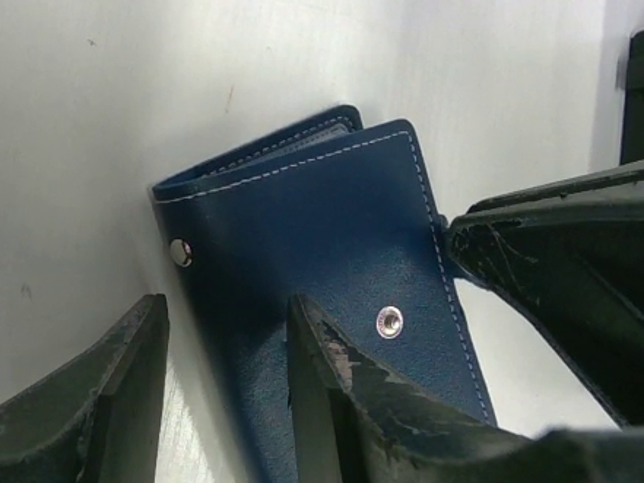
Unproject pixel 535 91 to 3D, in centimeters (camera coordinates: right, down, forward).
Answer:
(8.2, -5.9, 25.9)

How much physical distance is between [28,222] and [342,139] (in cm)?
7.9

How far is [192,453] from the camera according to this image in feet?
0.516

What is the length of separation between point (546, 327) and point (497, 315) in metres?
0.093

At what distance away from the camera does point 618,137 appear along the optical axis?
0.998 ft

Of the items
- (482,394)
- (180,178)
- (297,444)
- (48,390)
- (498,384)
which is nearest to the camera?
(48,390)

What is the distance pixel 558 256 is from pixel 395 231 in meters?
0.043

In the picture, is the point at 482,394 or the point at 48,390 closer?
the point at 48,390

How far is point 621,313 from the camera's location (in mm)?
134

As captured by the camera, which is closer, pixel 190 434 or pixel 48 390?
pixel 48 390

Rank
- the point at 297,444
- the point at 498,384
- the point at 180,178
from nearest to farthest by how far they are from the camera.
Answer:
the point at 297,444 < the point at 180,178 < the point at 498,384

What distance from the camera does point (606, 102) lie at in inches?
11.68

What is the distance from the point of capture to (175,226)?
0.143 meters

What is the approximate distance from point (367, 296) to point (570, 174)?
14.8 cm

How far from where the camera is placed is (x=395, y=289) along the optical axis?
0.170 meters

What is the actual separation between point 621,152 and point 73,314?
26.1 cm

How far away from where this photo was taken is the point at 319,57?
0.601 feet

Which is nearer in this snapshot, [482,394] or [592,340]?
[592,340]

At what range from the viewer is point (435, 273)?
176 millimetres

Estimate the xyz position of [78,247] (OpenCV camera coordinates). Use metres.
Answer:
(-0.055, 0.001, 0.136)

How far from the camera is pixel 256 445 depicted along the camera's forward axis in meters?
0.156

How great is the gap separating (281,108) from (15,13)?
73mm

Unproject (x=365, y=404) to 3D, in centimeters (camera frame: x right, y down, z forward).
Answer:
(0.5, 2.1, 8.5)
